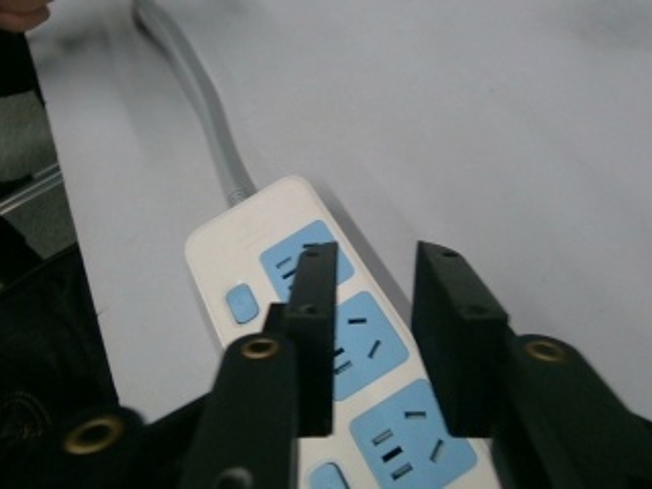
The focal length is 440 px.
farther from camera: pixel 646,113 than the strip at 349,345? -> yes
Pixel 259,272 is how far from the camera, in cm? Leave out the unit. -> 20.1
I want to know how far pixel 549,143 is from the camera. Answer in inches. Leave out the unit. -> 9.0
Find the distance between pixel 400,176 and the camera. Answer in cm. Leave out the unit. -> 24.2
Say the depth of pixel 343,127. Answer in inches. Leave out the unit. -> 10.5
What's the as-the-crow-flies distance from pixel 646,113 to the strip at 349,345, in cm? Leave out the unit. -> 19.5
